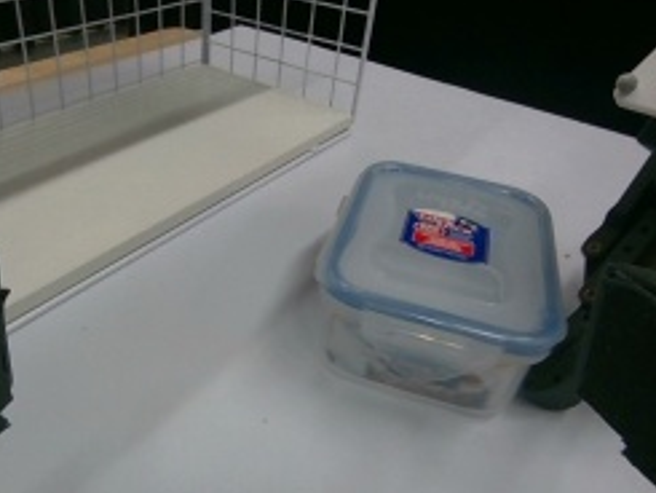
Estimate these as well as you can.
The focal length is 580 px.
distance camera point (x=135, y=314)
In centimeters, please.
Maybe 26.7 centimeters.
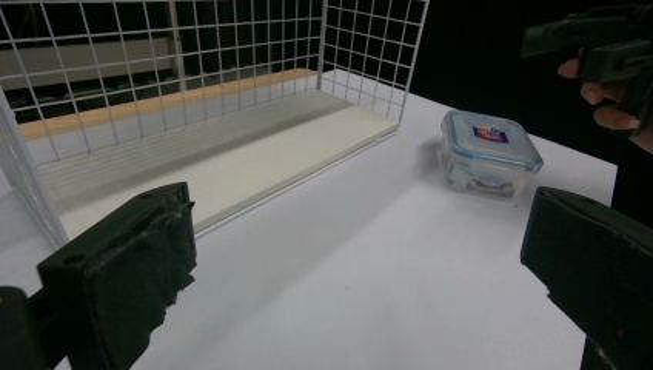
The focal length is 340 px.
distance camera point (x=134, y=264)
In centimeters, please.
Maybe 6.5 centimeters.
